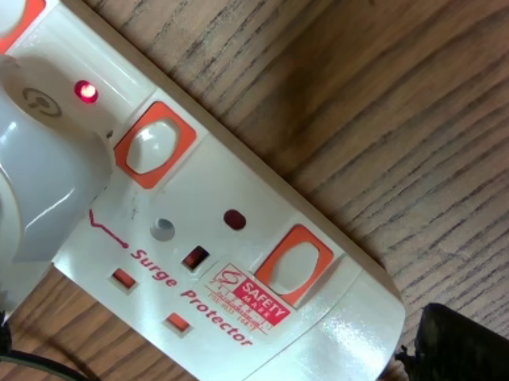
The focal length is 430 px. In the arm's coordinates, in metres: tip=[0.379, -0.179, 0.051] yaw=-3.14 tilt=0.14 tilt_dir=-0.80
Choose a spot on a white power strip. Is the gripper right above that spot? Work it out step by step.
White power strip: at (208, 255)
Where the gripper would land: (222, 254)
Error right in the picture ≈ -0.004 m
Error up in the picture ≈ -0.001 m
Picture right, in the arm's axes = (cos(yaw), sin(yaw)) = (cos(-3.14), sin(-3.14)) = (-1.000, -0.002)
Picture up, in the arm's axes = (-sin(yaw), cos(yaw)) = (0.002, -1.000)
Move = error right × picture right + error up × picture up = -0.004 × (-1.000, -0.002) + (-0.001) × (0.002, -1.000) = (0.004, 0.001) m
New position = tip + move = (0.379, -0.179) + (0.004, 0.001) = (0.383, -0.178) m
Length of the move = √(0.004² + 0.001²) = 0.004 m
Lined up (within 0.02 m)? 0.004 < 0.02, so yes
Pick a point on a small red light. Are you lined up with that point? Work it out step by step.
Small red light: at (86, 89)
Where the gripper would land: (222, 254)
Error right in the picture ≈ -0.038 m
Error up in the picture ≈ 0.046 m
Picture right, in the arm's axes = (cos(yaw), sin(yaw)) = (cos(-3.14), sin(-3.14)) = (-1.000, -0.002)
Picture up, in the arm's axes = (-sin(yaw), cos(yaw)) = (0.002, -1.000)
Move = error right × picture right + error up × picture up = -0.038 × (-1.000, -0.002) + 0.046 × (0.002, -1.000) = (0.038, -0.046) m
New position = tip + move = (0.379, -0.179) + (0.038, -0.046) = (0.417, -0.225) m
Length of the move = √(0.038² + (-0.046)²) = 0.060 m
Lined up (within 0.02 m)? 0.060 ≥ 0.02, so no
